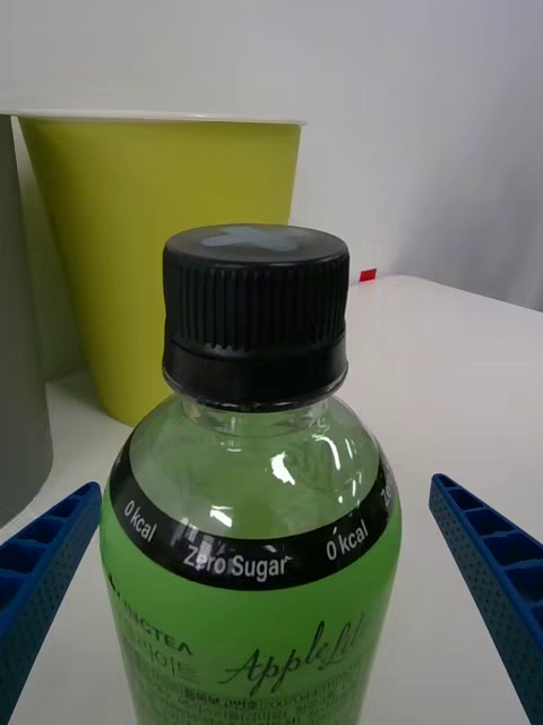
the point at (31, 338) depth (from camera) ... 10.9 inches
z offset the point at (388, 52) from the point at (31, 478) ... 11.4 inches
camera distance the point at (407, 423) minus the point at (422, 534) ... 4.3 inches
